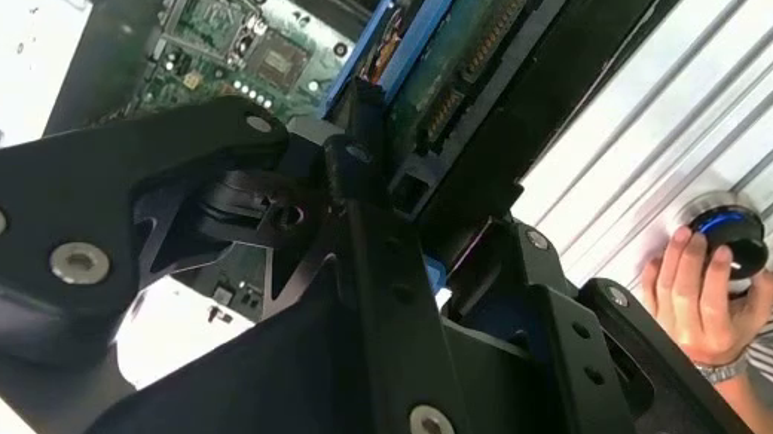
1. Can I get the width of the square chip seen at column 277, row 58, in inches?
Somewhere near 1.7 inches.
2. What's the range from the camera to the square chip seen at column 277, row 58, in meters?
I'd estimate 0.484 meters.
